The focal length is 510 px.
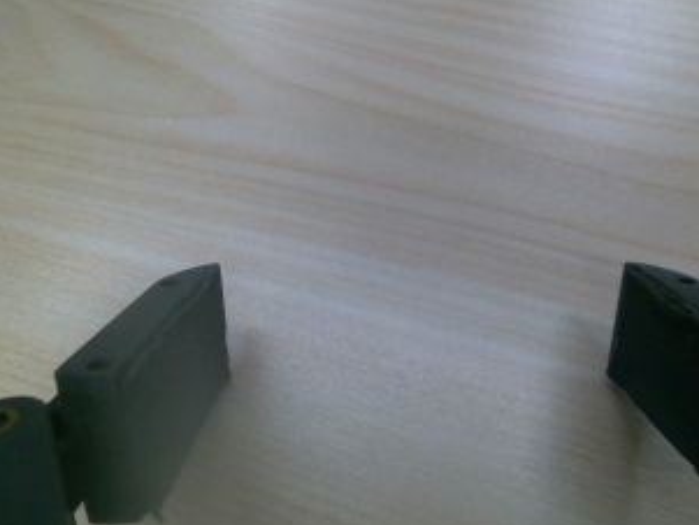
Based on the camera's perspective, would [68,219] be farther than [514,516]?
Yes

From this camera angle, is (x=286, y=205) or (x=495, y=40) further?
(x=495, y=40)

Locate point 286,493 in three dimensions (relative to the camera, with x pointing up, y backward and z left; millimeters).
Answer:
(-43, -95, 12)

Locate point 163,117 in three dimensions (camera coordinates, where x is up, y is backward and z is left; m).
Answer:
(0.040, -0.140, 0.050)

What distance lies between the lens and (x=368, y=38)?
0.151 metres

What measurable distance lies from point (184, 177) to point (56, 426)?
0.080 m

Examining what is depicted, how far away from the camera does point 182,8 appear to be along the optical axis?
0.161 m

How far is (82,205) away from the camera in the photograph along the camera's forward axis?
0.127 metres

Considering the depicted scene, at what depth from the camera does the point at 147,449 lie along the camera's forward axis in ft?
0.217

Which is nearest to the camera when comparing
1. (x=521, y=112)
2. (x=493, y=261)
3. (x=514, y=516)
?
(x=514, y=516)

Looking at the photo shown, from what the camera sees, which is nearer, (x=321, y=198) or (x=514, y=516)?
(x=514, y=516)

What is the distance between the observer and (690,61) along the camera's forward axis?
14.2cm

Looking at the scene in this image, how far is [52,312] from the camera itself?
0.115 metres

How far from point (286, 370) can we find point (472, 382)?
0.039m

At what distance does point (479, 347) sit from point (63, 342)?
0.089 metres

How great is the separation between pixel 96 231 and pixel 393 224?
0.234ft

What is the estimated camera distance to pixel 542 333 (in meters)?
0.107

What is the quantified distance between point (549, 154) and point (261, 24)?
0.095m

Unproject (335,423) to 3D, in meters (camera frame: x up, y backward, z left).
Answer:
(-0.032, -0.101, 0.003)

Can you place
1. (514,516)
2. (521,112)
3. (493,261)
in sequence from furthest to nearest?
1. (521,112)
2. (493,261)
3. (514,516)

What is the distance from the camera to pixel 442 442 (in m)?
0.098

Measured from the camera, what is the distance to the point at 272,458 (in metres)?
0.098

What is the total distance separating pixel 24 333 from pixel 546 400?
0.367 ft
